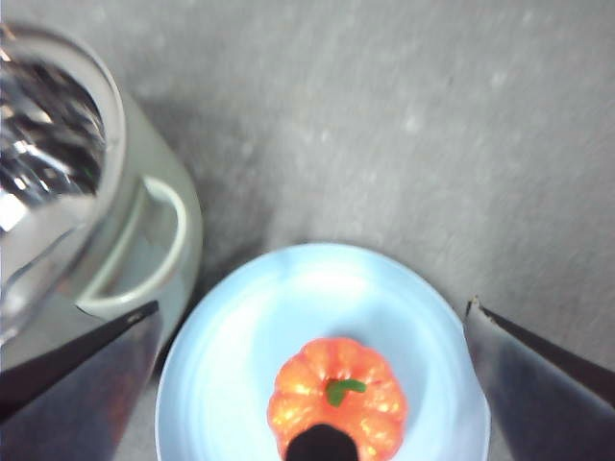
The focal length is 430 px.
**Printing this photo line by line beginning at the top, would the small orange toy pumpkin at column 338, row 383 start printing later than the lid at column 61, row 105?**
yes

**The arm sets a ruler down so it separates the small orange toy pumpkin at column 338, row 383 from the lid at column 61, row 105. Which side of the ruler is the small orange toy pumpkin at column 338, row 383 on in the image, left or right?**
right

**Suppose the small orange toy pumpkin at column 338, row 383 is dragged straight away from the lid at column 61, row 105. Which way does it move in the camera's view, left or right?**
right

